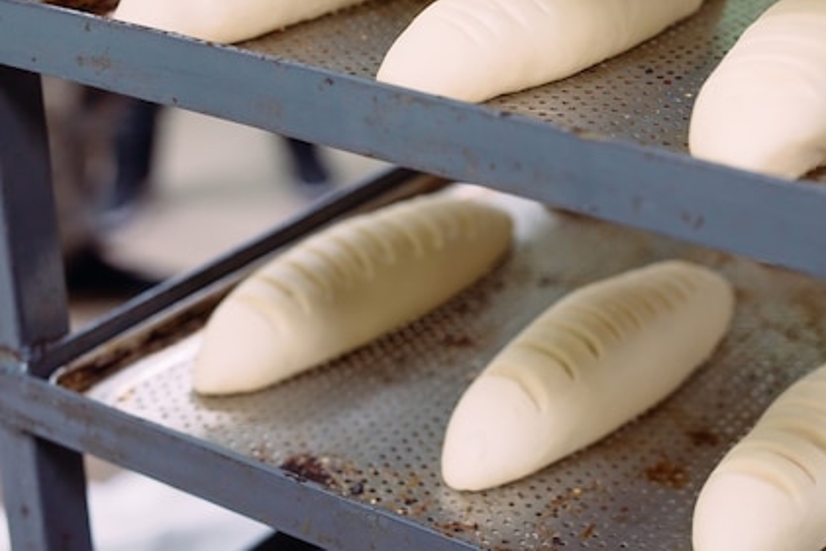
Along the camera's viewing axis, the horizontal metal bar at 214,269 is 4.9 ft out.
